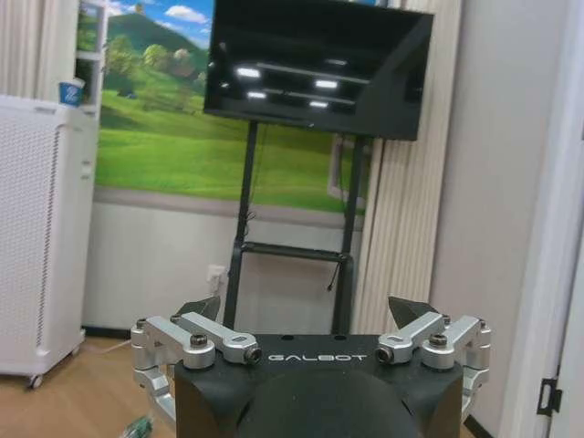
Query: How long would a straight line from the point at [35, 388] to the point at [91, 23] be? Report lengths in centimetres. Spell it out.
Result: One hundred sixty-one centimetres
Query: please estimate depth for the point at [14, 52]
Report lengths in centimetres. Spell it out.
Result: One hundred fifty-four centimetres
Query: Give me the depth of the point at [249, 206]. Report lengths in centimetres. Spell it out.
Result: One hundred eighty-two centimetres
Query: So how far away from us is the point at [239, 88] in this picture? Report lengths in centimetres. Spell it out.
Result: One hundred fifty-four centimetres
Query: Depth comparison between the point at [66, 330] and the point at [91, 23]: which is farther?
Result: The point at [91, 23]
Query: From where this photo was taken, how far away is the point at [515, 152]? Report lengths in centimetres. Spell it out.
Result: One hundred thirty-three centimetres
